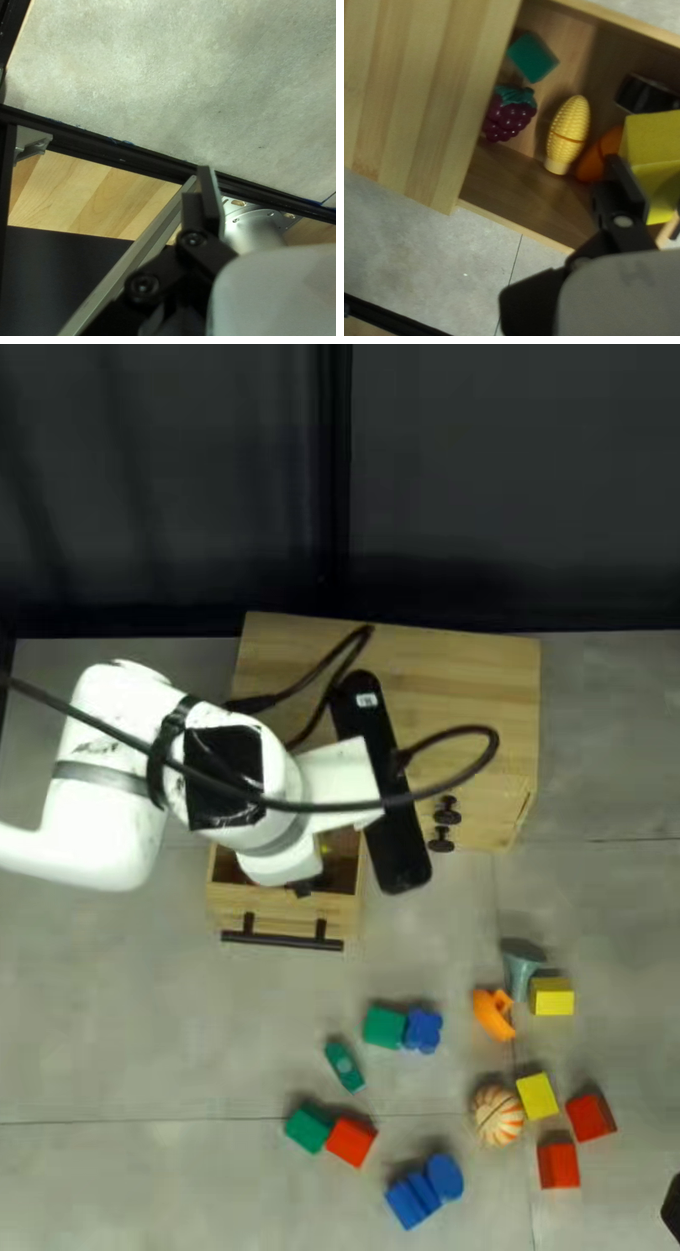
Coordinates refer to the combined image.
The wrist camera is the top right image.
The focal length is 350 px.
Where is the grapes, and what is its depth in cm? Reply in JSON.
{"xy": [509, 116], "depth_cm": 32.6}
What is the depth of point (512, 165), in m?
0.333
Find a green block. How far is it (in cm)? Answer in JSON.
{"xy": [532, 57], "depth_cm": 29.8}
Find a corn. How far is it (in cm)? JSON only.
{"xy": [568, 131], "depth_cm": 32.0}
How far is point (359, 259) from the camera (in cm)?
49.0
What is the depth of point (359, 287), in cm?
50.8
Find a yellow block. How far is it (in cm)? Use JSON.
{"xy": [658, 148], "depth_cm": 14.8}
